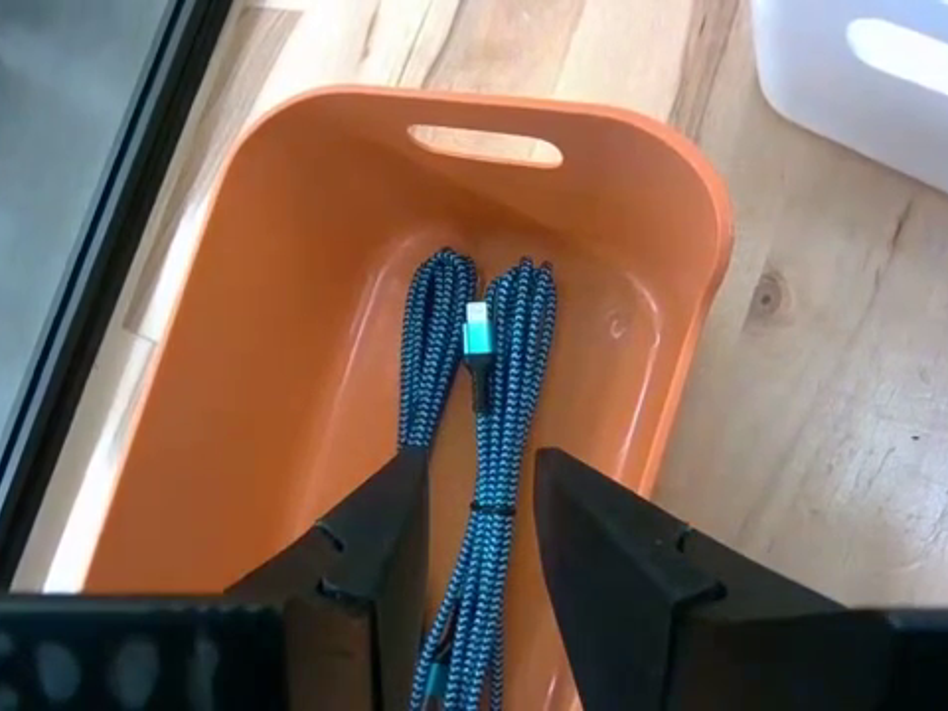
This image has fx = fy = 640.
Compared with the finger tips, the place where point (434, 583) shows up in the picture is lower.
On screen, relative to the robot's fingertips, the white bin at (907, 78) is higher.
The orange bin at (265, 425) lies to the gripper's left.
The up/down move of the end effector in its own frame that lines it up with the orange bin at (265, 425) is 1.8 in down.
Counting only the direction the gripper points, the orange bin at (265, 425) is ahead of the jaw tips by 4.5 in.
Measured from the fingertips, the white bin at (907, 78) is 5.9 in away.
